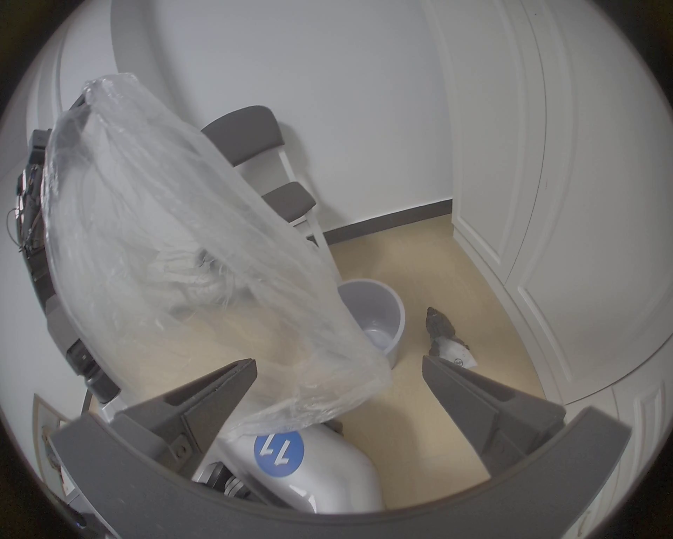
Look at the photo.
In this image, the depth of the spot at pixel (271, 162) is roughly 29.5 inches.
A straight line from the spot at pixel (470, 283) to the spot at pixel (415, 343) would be 13.0 inches long.
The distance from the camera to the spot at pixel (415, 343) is 20.8 inches.
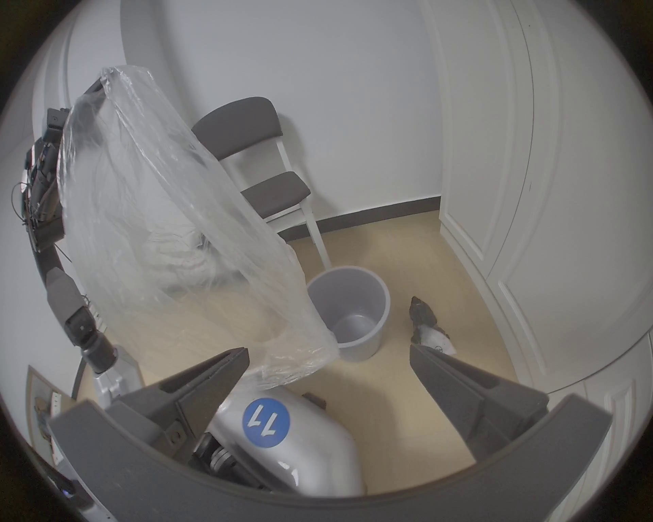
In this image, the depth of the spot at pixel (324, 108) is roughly 24.3 inches.
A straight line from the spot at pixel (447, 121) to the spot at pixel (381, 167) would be 15.6 inches long.
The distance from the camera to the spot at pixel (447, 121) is 17.0 inches.
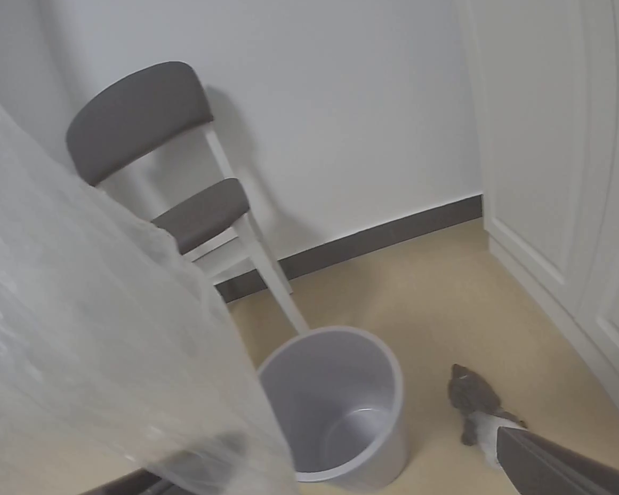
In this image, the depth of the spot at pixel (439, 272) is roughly 30.1 inches.
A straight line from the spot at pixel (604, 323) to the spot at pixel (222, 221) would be 25.8 inches long.
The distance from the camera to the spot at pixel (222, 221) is 17.0 inches.
